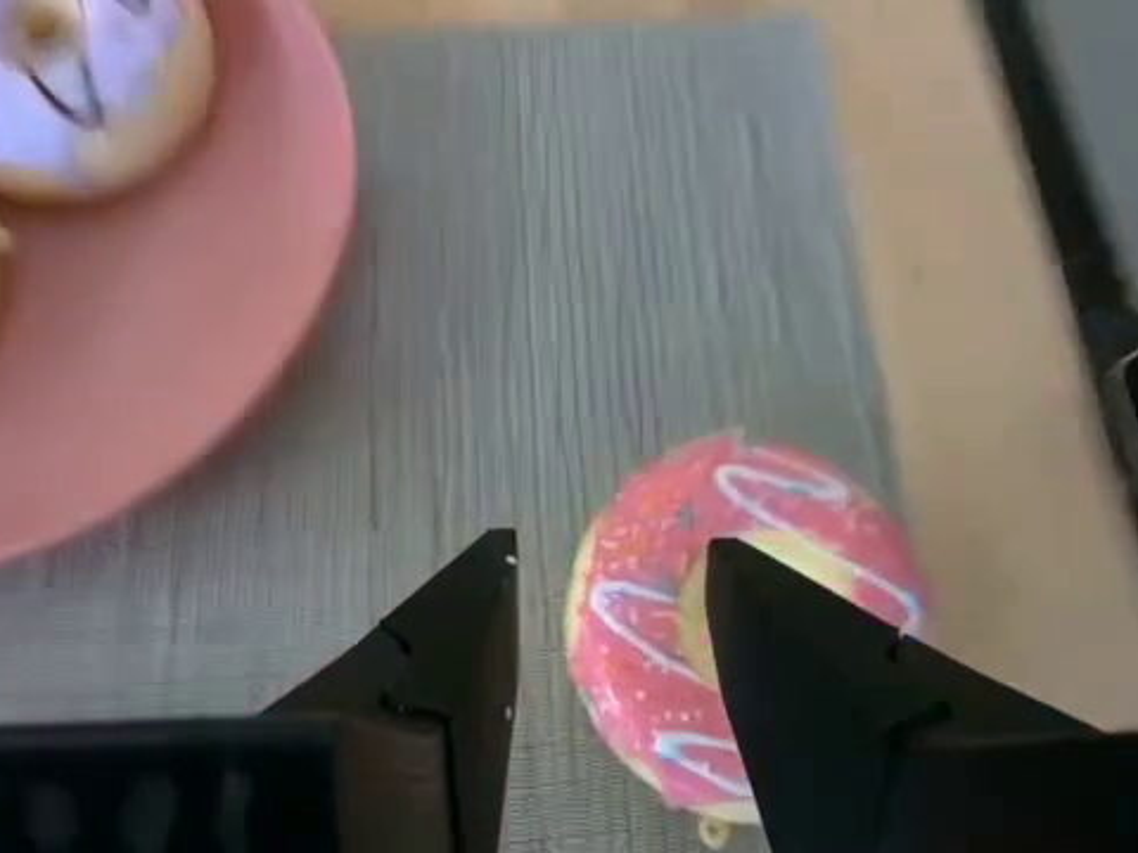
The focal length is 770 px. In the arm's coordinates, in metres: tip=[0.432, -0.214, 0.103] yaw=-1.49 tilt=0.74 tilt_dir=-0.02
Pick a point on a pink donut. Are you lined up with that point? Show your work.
Pink donut: pixel (641, 621)
Going straight down, the gripper lands at: (573, 634)
Gap right in the image ≈ 0.015 m
Gap up in the image ≈ 0.003 m
Image right, in the arm's axes = (cos(yaw), sin(yaw)) = (cos(-1.49), sin(-1.49)) = (0.081, -0.997)
Image up, in the arm's axes = (-sin(yaw), cos(yaw)) = (0.997, 0.081)
Move = gap right × image right + gap up × image up = 0.015 × (0.081, -0.997) + 0.003 × (0.997, 0.081) = (0.004, -0.015) m
New position = tip + move = (0.432, -0.214) + (0.004, -0.015) = (0.436, -0.229) m
Distance to move = √(0.004² + (-0.015)²) = 0.016 m
Lined up (within 0.02 m)? 0.016 < 0.02, so yes
